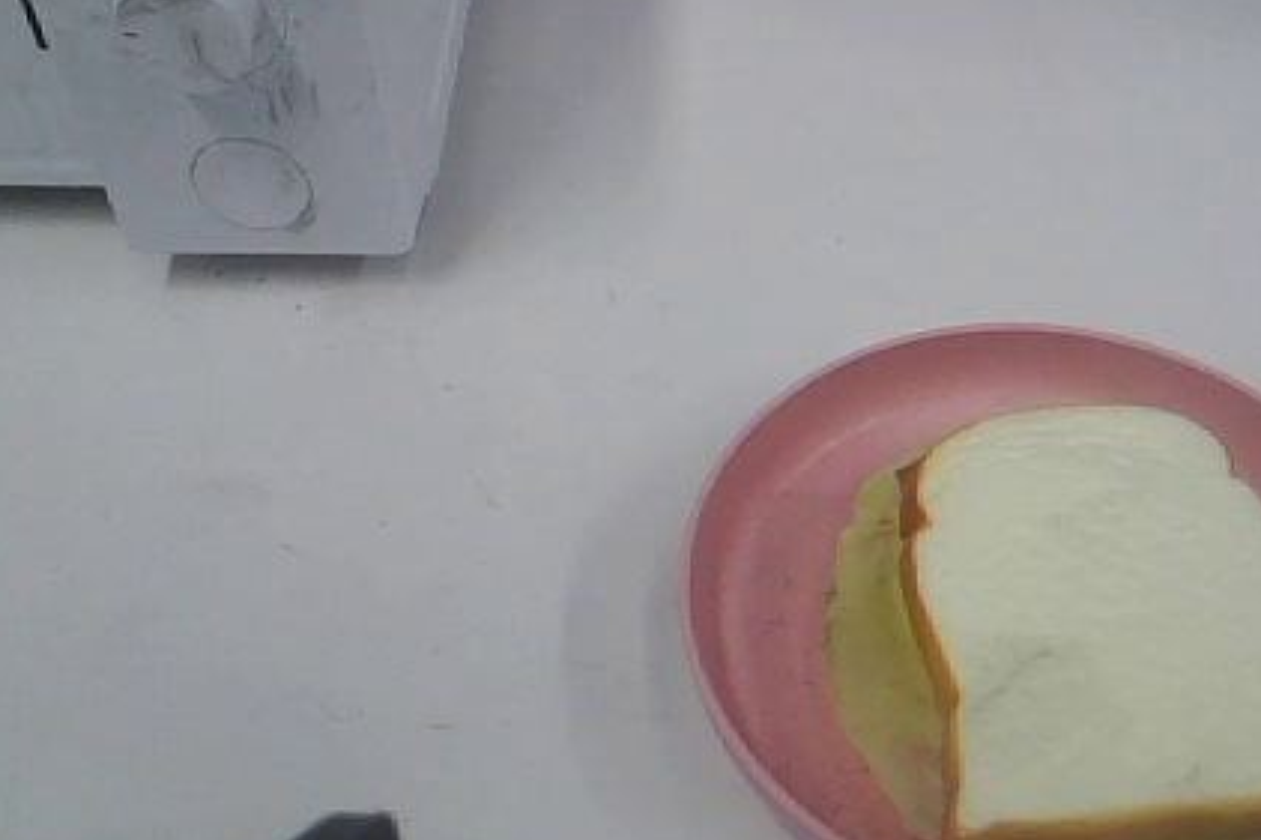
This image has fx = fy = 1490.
- Is the claim 'the microwave @ (225, 49) is not on the left side of the photo' correct?
A. no B. yes
- A
- Say the microwave @ (225, 49) is blown rightward. Does it drift toward the middle or the edge of the image?
A. the middle B. the edge
- A
- Which side of the image centre has room free of the round button @ (252, 183), left or right?
A. left B. right
- B
